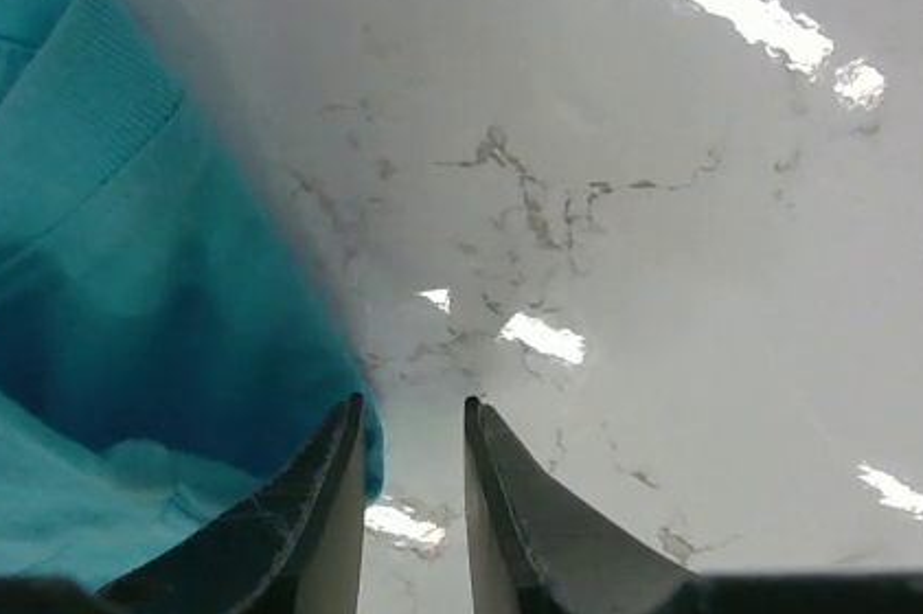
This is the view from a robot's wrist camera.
Question: Right or left: which way to slide the gripper toward the cloth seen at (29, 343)? Reply in plain English.
Answer: Relative to the end effector, the cloth falls on the left.

Question: What distance along the pointing axis separates the jaws from the cloth? Reply in plain English.
Answer: Only counting the approach direction, the cloth is forward of the fingertip plane by 8 mm.

